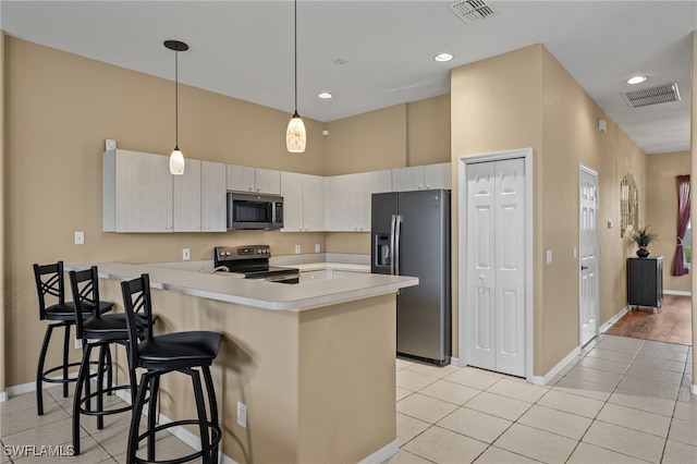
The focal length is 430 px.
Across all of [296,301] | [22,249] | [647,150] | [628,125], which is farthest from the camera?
[647,150]

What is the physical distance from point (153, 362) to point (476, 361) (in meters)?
3.07

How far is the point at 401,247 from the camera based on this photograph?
177 inches

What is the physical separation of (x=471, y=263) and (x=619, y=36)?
7.48ft

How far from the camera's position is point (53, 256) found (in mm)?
3734

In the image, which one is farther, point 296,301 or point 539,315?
point 539,315

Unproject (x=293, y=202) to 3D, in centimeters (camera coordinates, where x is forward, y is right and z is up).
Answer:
(549, -70, 38)

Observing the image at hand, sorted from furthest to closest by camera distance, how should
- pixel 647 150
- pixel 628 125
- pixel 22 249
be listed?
pixel 647 150, pixel 628 125, pixel 22 249

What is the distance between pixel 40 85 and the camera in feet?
12.1

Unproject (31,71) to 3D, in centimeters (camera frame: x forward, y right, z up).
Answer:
(363, -269, 136)

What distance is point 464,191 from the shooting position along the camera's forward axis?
421cm

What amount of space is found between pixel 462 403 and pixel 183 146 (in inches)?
147

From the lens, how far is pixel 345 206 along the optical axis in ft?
18.8

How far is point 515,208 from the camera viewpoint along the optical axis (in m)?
3.91

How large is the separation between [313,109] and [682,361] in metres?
5.08

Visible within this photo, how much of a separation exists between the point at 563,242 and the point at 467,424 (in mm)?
2172

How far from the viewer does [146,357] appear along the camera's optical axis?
210cm

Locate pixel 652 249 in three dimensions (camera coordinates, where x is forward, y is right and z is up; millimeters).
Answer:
(8992, 6384, -377)

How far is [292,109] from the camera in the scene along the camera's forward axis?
18.6ft

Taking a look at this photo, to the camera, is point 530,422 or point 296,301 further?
point 530,422

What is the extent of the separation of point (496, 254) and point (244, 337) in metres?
2.62

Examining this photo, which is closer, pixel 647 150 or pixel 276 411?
pixel 276 411

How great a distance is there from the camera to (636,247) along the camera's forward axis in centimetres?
807
